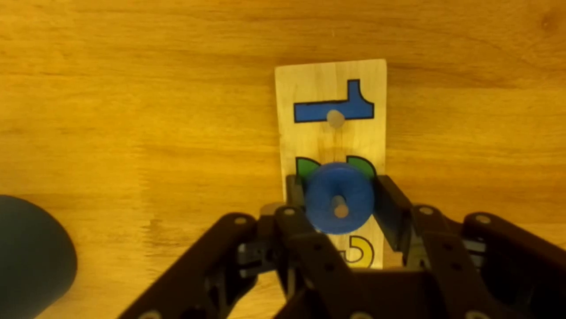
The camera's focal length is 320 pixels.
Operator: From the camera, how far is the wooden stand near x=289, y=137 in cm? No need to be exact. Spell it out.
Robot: Seventeen centimetres.
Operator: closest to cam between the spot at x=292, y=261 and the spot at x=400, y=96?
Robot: The spot at x=292, y=261.
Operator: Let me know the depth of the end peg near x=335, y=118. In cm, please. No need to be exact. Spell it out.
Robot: Sixteen centimetres.
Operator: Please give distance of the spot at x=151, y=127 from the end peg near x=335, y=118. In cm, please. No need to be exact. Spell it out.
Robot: Ten centimetres.
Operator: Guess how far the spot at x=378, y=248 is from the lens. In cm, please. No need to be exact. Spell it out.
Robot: Eighteen centimetres.
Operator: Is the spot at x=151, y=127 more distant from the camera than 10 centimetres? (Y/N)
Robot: Y.
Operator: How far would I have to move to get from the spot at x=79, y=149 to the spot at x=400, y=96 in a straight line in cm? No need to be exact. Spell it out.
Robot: Eighteen centimetres.
